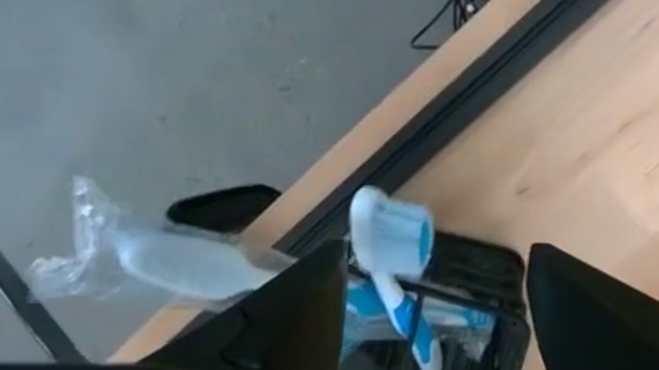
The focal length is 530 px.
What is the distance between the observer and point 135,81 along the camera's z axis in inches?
50.34

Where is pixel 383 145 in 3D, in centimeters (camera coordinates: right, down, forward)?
(2.7, -1.9, 25.0)

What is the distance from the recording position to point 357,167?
0.833 feet

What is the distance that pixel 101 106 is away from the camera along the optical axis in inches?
51.59

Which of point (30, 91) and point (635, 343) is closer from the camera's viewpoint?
point (635, 343)

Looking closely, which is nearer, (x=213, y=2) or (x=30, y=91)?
(x=213, y=2)

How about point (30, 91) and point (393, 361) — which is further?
point (30, 91)

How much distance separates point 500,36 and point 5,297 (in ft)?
5.079

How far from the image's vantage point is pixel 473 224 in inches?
10.14

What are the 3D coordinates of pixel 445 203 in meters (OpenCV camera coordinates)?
(0.059, 0.009, 0.261)

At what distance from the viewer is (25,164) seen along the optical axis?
4.557 ft

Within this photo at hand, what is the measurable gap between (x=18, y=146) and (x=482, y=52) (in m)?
1.424

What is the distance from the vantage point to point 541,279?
0.094 m

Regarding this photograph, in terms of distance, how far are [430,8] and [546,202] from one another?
0.904 meters

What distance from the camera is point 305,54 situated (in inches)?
45.32

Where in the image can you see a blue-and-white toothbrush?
[391, 257]

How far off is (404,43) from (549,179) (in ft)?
2.928

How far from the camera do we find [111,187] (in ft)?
4.334
